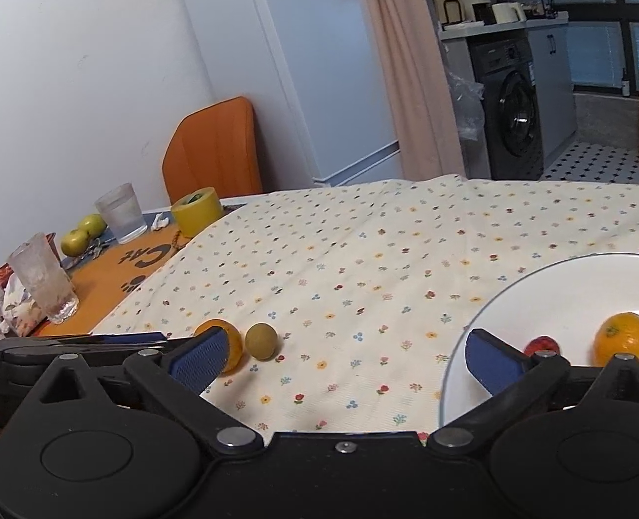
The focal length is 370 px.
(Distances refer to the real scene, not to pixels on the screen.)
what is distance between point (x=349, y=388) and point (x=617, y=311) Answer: 18.2 cm
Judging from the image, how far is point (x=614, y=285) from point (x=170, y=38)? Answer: 147.0 cm
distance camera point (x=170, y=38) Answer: 112.2 cm
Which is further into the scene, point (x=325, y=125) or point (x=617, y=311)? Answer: Point (x=325, y=125)
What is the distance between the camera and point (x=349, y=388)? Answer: 23.0 cm
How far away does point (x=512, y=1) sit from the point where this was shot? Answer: 183.6 cm
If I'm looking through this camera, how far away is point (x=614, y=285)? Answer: 17.9 cm
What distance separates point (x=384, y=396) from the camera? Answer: 21.5 cm
